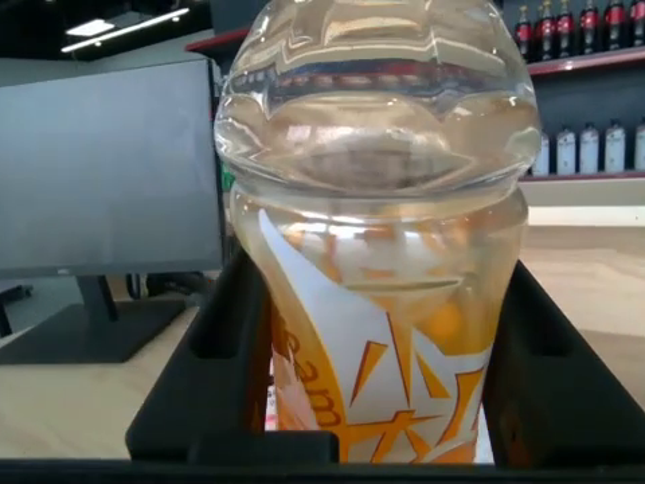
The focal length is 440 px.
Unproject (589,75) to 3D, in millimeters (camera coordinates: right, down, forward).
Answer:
(1048, -652, 1673)

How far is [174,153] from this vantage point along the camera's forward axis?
2.045ft

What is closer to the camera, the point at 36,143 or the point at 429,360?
the point at 429,360

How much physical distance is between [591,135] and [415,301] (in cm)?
186.3

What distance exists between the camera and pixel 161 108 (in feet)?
2.04

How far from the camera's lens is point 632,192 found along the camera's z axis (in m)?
0.43

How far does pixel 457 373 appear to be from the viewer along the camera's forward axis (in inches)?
3.56

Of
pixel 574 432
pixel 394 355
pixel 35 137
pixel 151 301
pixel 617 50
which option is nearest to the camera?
pixel 574 432

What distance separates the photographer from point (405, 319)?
0.09 meters

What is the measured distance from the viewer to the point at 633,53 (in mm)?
1459

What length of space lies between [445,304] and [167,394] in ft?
0.17

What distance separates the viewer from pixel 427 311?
0.09 metres

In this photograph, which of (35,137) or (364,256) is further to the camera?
(35,137)

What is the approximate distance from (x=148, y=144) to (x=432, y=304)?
62.7 cm

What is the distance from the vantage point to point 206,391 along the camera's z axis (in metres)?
0.07

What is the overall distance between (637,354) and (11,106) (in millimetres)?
901

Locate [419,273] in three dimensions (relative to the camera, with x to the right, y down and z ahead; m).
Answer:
(0.018, 0.006, 0.082)

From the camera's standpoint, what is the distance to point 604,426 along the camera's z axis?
66 mm

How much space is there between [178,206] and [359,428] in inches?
22.73

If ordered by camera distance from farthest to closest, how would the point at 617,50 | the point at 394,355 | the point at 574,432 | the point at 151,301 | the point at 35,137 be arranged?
1. the point at 617,50
2. the point at 151,301
3. the point at 35,137
4. the point at 394,355
5. the point at 574,432

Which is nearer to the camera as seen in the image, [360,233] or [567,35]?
[360,233]

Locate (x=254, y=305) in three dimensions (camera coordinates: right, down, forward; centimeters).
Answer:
(-1.4, 1.4, 9.3)

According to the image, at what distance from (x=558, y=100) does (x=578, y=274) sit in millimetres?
1529
